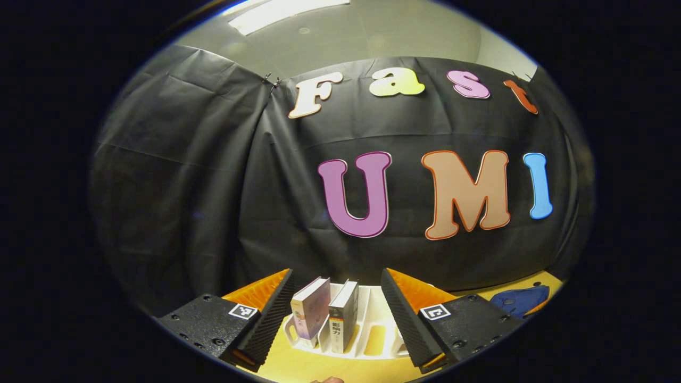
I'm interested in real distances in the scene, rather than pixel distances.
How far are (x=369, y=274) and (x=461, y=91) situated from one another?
89.7 centimetres

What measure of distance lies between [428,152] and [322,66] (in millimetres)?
983

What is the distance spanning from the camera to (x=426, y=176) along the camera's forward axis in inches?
18.52

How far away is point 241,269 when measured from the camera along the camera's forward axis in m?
0.578

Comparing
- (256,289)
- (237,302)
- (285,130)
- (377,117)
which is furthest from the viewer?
(285,130)

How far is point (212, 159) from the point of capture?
0.532 m

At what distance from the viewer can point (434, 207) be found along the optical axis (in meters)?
0.460

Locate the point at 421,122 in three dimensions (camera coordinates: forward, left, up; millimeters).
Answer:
(495, -276, 285)

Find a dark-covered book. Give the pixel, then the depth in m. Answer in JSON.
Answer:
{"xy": [343, 316], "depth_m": 0.230}

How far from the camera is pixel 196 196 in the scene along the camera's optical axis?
18.42 inches

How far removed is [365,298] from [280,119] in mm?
936

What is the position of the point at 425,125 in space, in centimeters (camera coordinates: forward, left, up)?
(48.6, -28.8, 26.5)

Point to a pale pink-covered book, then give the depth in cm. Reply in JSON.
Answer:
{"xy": [310, 314], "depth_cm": 26.6}

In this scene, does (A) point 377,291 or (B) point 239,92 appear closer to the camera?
(A) point 377,291

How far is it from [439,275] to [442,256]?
9.2cm

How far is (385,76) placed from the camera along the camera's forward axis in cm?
59.3

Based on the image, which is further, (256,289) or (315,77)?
(315,77)

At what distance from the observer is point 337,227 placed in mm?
644

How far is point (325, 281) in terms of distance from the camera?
37.3 centimetres
